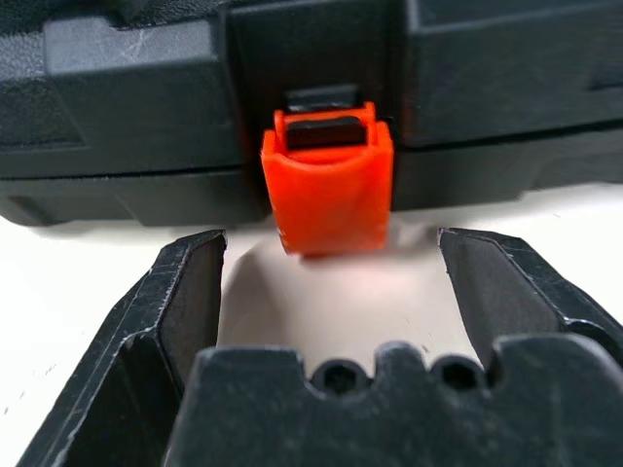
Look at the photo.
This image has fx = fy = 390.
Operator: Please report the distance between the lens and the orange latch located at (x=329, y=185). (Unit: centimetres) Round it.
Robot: 9 centimetres
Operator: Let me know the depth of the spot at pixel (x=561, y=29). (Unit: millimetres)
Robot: 72 millimetres
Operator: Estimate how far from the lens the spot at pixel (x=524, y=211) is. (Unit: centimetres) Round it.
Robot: 12 centimetres
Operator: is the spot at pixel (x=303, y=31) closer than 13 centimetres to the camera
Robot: Yes
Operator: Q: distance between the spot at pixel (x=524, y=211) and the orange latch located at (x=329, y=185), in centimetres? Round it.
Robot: 7 centimetres
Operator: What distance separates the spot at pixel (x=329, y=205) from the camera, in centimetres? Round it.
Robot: 9 centimetres
